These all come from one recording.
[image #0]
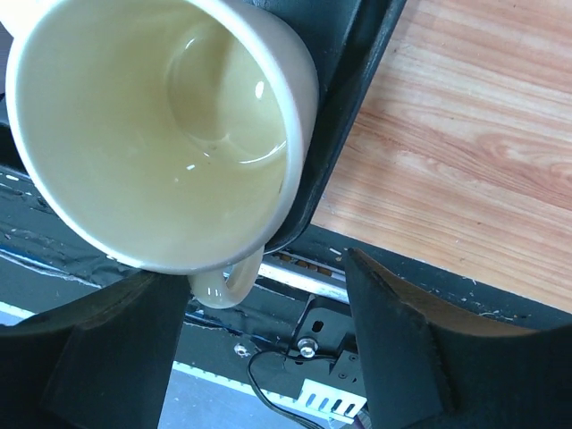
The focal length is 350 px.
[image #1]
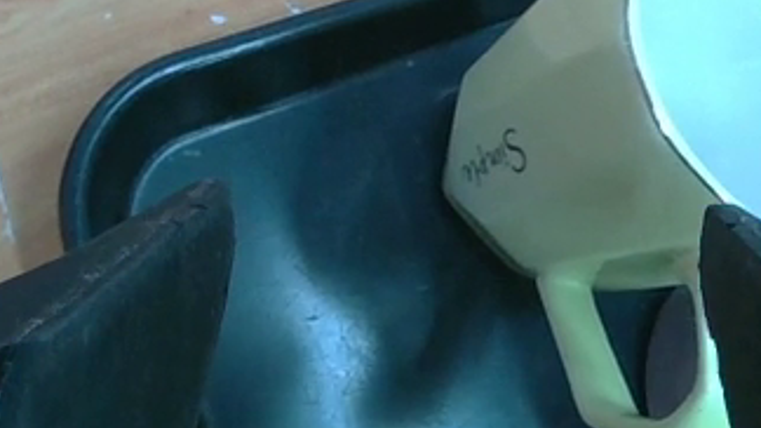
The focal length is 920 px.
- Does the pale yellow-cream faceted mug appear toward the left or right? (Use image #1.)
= right
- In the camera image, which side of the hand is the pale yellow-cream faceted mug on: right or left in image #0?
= left
